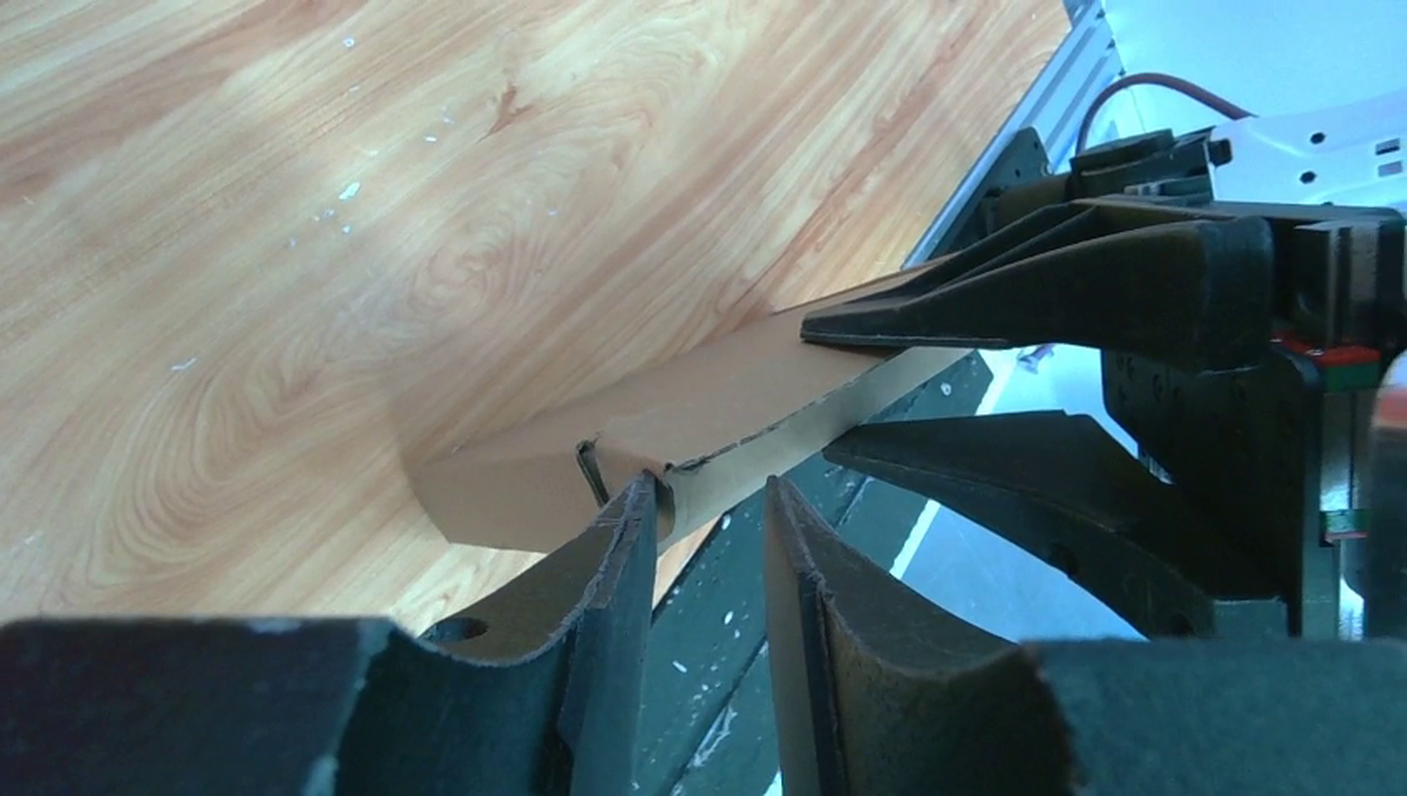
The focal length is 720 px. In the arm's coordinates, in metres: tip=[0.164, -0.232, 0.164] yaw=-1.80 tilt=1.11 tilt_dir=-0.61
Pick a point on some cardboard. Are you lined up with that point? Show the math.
Cardboard: pixel (715, 422)
Where the gripper would land, going straight down: (695, 488)
Offset right in the picture ~ 0.009 m
Offset up in the picture ~ 0.014 m
Picture right, in the arm's axes = (cos(yaw), sin(yaw)) = (cos(-1.80), sin(-1.80)) = (-0.227, -0.974)
Picture up, in the arm's axes = (-sin(yaw), cos(yaw)) = (0.974, -0.227)
Move = offset right * picture right + offset up * picture up = 0.009 * (-0.227, -0.974) + 0.014 * (0.974, -0.227) = (0.012, -0.012) m
Goal = tip + move = (0.164, -0.232) + (0.012, -0.012) = (0.176, -0.244) m
Length of the move = sqrt(0.012**2 + (-0.012)**2) = 0.017 m
Lined up (within 0.02 m)? 0.017 < 0.02, so yes
